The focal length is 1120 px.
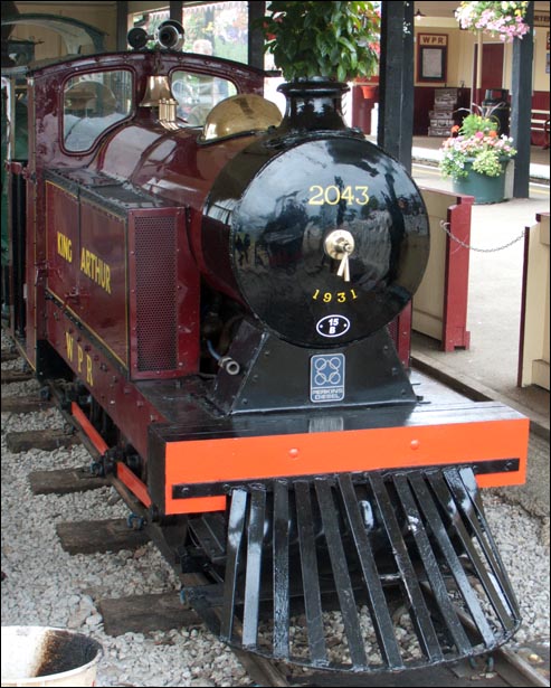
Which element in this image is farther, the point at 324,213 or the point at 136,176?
the point at 136,176

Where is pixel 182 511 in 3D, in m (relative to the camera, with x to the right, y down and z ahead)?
(-0.31, 0.56, 3.75)

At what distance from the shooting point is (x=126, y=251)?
4410 millimetres

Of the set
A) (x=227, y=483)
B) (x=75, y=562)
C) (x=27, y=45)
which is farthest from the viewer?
(x=27, y=45)

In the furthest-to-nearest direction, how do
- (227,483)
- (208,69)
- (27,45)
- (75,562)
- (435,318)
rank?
(27,45) → (435,318) → (208,69) → (75,562) → (227,483)

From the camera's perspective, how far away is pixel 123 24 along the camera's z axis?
13.9m

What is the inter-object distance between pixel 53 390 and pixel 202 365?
269 centimetres

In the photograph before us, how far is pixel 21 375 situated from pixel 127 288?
141 inches

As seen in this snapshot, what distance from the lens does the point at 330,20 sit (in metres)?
7.05

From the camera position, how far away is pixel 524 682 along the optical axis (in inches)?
152

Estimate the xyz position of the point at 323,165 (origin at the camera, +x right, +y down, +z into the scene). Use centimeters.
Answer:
(17, -63, 392)

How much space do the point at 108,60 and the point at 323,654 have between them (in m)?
3.76

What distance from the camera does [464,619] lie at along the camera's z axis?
4.21 m

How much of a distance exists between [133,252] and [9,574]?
1.45 metres

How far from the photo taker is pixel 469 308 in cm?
937

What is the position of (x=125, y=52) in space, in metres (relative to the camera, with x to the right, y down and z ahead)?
(-0.82, -1.59, 6.11)

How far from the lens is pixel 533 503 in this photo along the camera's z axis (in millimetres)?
5684

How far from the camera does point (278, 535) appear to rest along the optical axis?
3742 mm

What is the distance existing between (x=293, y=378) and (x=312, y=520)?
0.58 m

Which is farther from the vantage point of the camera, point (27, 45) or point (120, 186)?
point (27, 45)

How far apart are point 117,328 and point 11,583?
1.13 m

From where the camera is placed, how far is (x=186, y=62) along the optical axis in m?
6.19

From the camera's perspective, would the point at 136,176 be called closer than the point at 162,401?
No
